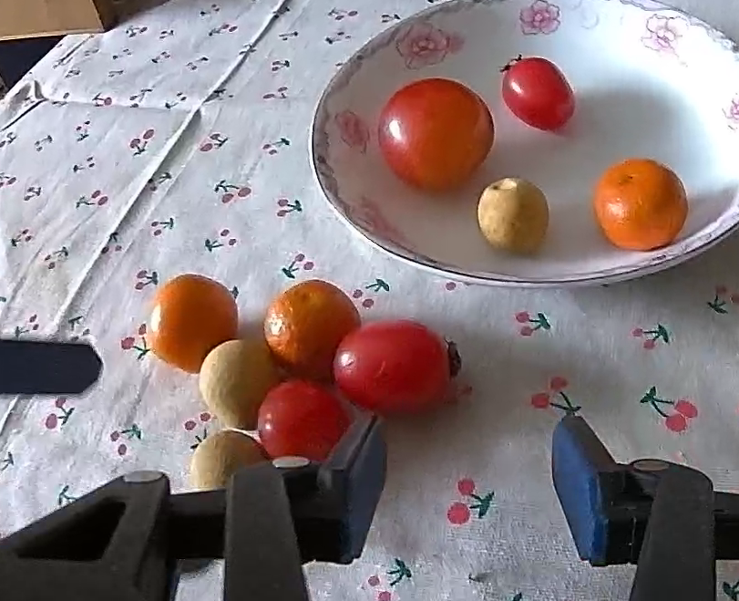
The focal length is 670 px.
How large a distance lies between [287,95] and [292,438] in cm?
20.4

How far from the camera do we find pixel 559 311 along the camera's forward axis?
22.6 cm

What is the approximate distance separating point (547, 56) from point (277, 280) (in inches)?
6.45

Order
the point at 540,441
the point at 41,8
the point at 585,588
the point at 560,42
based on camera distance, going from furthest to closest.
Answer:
the point at 41,8
the point at 560,42
the point at 540,441
the point at 585,588

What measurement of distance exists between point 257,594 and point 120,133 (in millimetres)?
330

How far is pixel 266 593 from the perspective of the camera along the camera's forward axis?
0.07 metres

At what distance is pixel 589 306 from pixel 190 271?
158 mm

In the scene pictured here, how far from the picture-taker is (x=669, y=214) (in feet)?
0.67

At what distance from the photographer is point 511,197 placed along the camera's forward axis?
221 millimetres

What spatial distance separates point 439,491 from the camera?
0.20 meters

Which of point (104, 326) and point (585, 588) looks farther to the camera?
point (104, 326)

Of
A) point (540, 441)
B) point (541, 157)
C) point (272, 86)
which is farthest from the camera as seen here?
point (272, 86)

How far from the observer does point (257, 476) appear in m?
0.10

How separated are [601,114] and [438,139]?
8.4 centimetres

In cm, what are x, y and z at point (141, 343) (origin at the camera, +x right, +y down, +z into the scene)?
(-9.0, 1.7, 25.8)

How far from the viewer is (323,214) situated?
0.917 ft

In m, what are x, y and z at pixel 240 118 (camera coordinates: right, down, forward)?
(-0.067, -0.091, 0.333)

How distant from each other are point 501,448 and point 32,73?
1.378 feet

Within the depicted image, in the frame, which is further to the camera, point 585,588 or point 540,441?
point 540,441

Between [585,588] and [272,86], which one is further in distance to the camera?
[272,86]

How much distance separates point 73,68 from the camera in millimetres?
411

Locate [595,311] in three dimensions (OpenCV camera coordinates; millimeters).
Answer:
(76, 4, 222)

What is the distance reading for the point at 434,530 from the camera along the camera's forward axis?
19.0 centimetres
